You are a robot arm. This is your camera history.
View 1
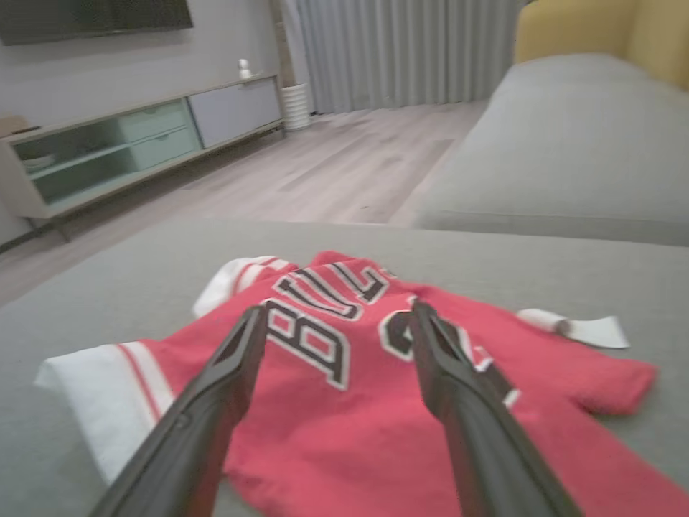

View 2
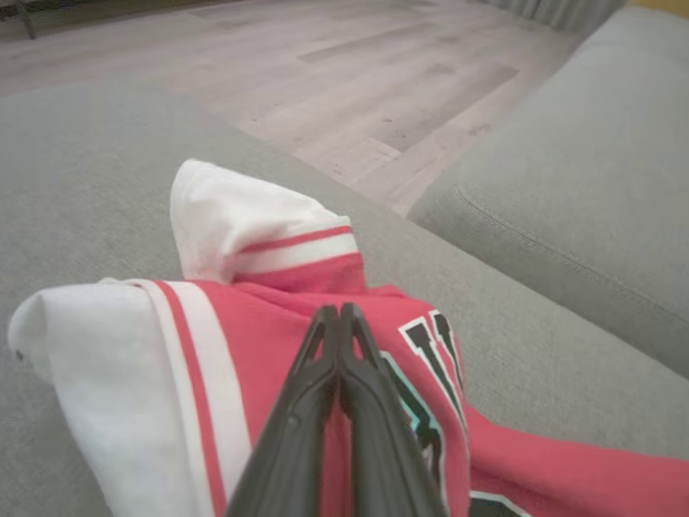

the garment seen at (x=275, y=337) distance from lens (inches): 4
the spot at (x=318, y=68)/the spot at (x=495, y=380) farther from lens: spot at (x=318, y=68)
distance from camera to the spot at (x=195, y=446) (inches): 4
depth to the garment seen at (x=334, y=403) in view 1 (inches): 7
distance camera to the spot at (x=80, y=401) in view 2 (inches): 4
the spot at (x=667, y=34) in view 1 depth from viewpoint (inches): 53
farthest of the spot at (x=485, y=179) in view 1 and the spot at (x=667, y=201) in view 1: spot at (x=485, y=179) in view 1
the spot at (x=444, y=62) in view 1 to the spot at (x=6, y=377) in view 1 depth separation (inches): 119
